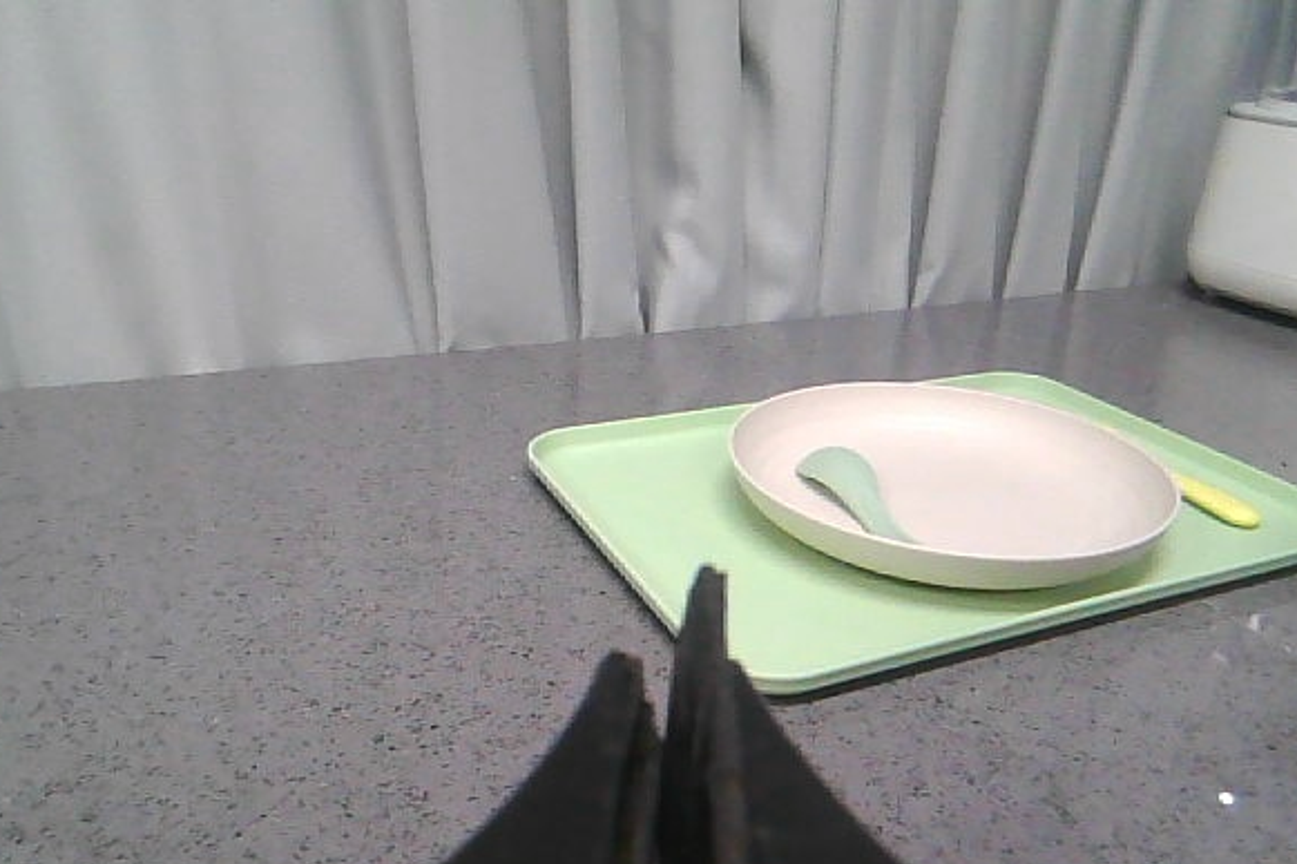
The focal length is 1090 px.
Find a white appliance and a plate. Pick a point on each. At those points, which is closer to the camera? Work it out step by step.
White appliance: at (1293, 233), depth ≈ 92.8 cm
Plate: at (1016, 492), depth ≈ 58.9 cm
Compare the depths: 58.9 < 92.8
Answer: plate
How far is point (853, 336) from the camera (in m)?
0.879
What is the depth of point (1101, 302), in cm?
100.9
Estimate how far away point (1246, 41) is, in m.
1.000
